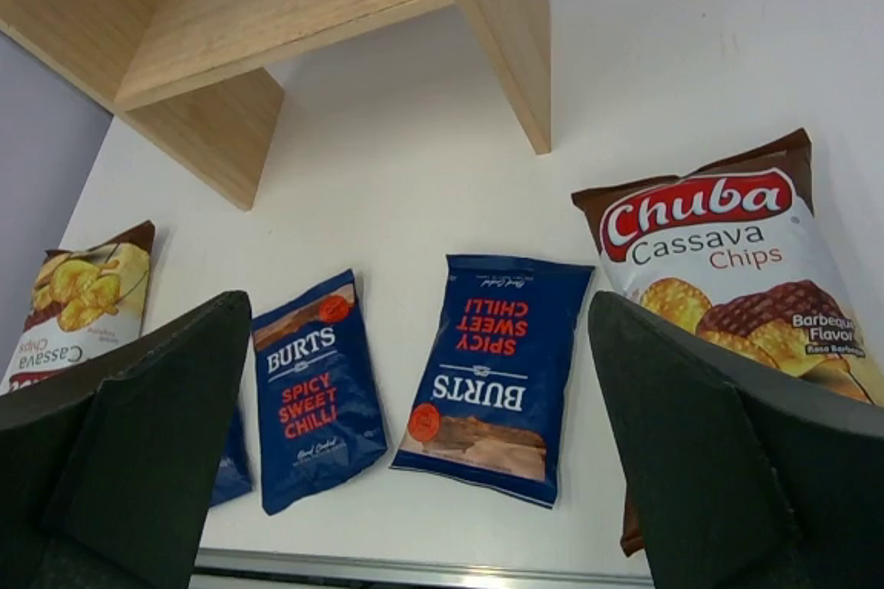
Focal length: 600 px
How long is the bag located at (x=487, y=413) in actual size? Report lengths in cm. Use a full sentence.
The longest visible dimension of the bag located at (x=487, y=413) is 18.9 cm.
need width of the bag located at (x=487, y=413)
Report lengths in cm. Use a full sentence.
The breadth of the bag located at (x=487, y=413) is about 11.6 cm.
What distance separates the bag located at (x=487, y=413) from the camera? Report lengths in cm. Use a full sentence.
Judging by eye, the bag located at (x=487, y=413) is 46.9 cm from the camera.
